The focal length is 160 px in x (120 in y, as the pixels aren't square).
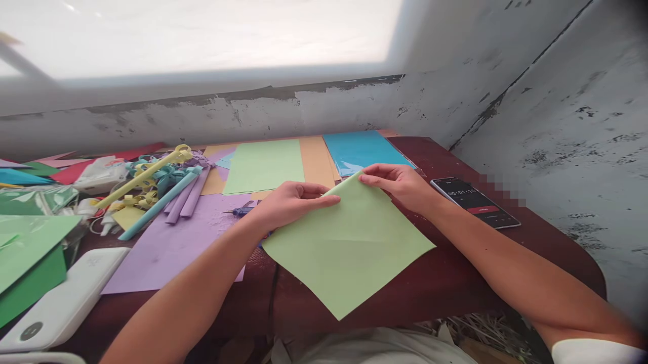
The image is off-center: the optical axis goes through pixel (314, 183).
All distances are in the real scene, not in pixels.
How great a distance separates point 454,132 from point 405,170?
796 mm

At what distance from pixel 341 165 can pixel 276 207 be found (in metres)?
0.297

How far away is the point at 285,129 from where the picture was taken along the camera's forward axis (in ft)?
2.079

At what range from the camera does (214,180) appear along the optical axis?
17.85 inches

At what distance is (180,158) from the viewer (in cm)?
45.3

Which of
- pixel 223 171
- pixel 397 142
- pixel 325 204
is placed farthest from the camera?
pixel 397 142

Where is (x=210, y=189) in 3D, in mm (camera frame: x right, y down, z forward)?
(-275, 21, 426)

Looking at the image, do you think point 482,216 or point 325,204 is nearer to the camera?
point 325,204

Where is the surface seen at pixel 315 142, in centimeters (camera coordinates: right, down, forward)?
(0.3, -19.4, 56.3)

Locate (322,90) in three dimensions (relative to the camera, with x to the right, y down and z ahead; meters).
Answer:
(0.025, -0.401, 0.521)

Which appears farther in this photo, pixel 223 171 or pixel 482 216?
pixel 223 171

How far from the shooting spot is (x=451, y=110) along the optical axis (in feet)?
2.137

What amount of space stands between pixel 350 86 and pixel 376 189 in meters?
0.499

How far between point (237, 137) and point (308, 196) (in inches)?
22.16

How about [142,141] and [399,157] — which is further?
[142,141]

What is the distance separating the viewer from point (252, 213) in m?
0.209

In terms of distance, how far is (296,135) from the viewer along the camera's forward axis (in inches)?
25.96

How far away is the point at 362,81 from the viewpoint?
1.668ft

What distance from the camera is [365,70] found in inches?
18.85

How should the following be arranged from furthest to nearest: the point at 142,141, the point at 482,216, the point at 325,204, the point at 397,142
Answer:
the point at 142,141 > the point at 397,142 > the point at 482,216 > the point at 325,204

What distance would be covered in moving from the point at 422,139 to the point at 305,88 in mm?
453

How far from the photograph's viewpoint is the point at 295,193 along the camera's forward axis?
0.774 feet

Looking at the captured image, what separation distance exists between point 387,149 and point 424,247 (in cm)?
39.5
